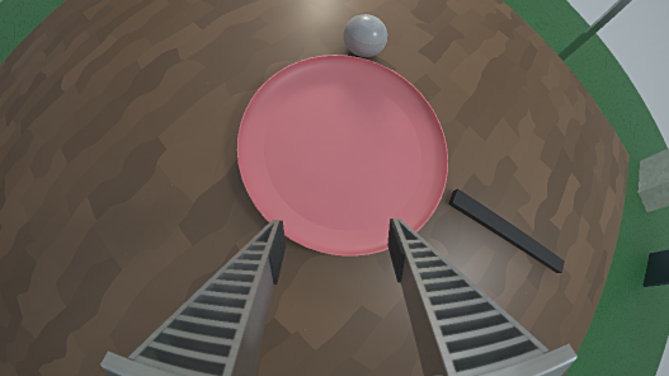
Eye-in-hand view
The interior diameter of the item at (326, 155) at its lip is 22.9 cm.
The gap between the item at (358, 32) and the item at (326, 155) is 0.5 cm.
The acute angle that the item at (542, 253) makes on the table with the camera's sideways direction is 29 degrees.
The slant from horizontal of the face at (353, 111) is 0 degrees.
